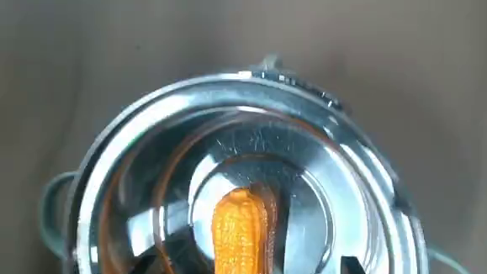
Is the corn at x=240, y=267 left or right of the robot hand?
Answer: left
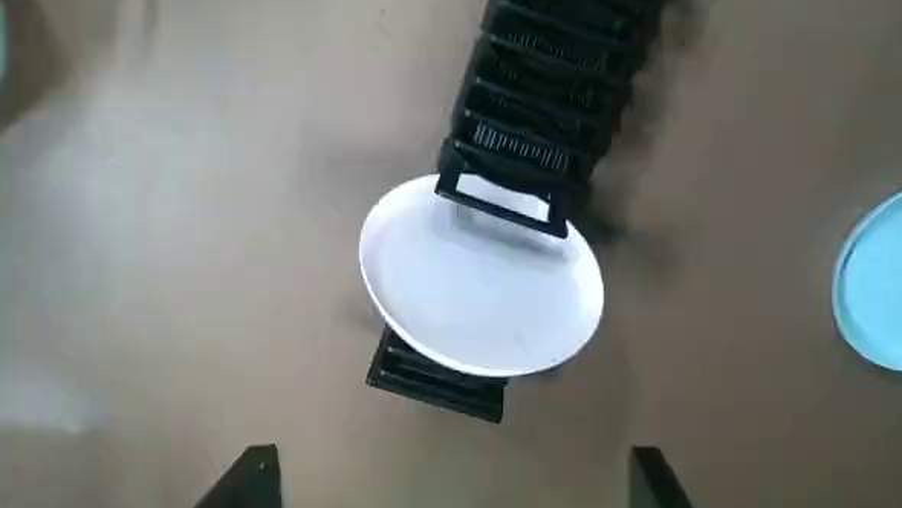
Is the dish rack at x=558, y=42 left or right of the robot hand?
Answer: right
